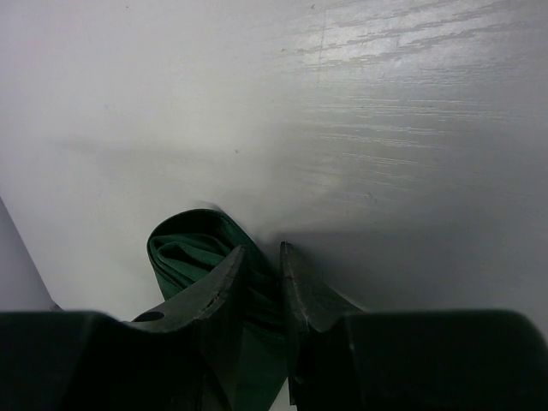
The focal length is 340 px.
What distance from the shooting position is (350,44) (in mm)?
96

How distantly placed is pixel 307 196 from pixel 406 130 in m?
0.045

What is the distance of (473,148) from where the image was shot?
86 mm

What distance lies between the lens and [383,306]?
126mm

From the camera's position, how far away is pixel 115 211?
0.859 feet

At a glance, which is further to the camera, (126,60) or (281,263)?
(126,60)

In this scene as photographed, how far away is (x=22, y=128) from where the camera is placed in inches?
13.11

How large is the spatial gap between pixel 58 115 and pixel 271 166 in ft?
0.701

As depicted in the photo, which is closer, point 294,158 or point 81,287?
point 294,158

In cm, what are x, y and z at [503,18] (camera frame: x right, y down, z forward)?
(4.9, -4.1, 7.2)

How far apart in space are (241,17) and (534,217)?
107 mm

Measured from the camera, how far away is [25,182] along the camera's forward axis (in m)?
0.418

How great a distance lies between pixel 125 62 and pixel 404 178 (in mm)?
150

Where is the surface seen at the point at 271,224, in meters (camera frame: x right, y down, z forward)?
(-0.002, 0.007, 0.149)

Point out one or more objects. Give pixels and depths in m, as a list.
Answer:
- napkin [193, 248]: 0.150 m

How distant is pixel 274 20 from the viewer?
4.25 inches

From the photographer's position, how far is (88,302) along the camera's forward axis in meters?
0.458

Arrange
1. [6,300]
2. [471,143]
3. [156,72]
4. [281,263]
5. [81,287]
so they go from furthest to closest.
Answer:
[6,300] → [81,287] → [156,72] → [281,263] → [471,143]
